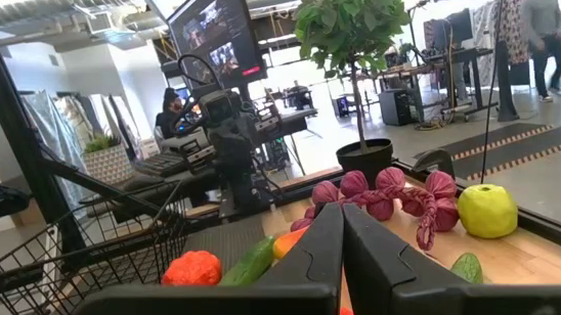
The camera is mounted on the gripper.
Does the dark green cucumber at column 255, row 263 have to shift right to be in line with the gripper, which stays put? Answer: Yep
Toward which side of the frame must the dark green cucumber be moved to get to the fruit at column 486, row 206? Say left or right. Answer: Right
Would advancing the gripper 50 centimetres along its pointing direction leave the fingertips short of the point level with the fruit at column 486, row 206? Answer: Nope
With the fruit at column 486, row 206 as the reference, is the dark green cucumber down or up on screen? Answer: Down
